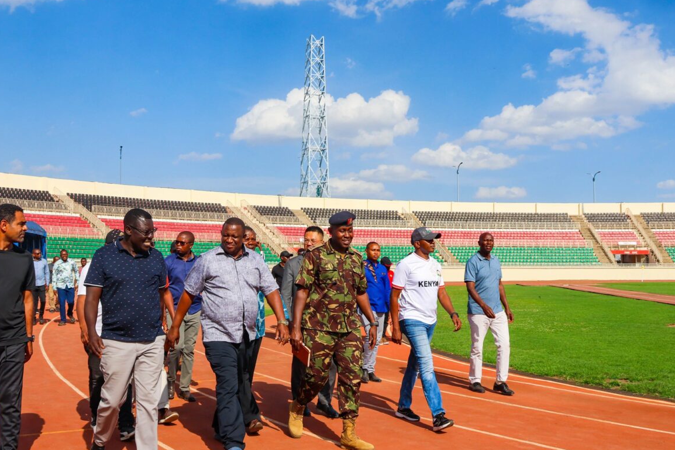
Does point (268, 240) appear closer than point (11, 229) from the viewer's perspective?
No

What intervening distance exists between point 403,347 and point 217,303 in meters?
8.66

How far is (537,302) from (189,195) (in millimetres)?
33360

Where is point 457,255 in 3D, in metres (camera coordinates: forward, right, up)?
(51.01, 10.00, -2.58)

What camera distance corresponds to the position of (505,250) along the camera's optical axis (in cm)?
5209

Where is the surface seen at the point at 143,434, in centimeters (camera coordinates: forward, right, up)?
(449, -149, -160)

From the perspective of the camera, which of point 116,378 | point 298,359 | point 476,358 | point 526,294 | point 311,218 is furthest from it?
point 311,218

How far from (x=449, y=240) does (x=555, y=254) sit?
29.8 feet

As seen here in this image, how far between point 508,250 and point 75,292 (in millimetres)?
42697

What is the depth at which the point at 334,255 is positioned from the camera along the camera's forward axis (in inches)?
225

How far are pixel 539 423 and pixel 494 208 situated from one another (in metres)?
58.7

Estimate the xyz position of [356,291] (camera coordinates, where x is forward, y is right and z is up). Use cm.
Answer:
(579, 18, -64)

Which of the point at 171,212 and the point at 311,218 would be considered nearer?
the point at 171,212

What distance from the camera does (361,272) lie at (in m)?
5.82

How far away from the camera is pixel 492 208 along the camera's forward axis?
209 ft

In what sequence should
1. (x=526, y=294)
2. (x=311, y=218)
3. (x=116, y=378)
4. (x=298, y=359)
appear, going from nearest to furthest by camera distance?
(x=116, y=378), (x=298, y=359), (x=526, y=294), (x=311, y=218)

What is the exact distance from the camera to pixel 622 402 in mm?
7917

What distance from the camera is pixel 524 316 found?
62.9 ft

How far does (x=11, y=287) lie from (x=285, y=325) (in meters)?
2.32

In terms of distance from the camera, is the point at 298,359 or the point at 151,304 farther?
the point at 298,359

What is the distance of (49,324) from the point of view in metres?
15.2

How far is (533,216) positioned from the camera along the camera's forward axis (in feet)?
200

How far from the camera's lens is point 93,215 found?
40.5 metres
